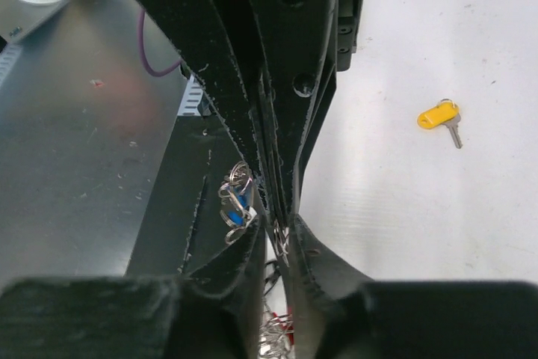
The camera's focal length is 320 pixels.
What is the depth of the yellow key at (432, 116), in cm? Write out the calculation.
Actual span ≈ 4.7 cm
Edge pixels: (418, 124), (456, 104)
Span in the image = sqrt((456 - 418)^2 + (124 - 104)^2) = 43 px
Distance from the camera = focal length * actual span / span in the image = 320 * 4.7 / 43 = 35.0 cm
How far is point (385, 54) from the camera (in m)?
0.43
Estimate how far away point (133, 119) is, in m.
0.45
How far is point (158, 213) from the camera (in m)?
0.39
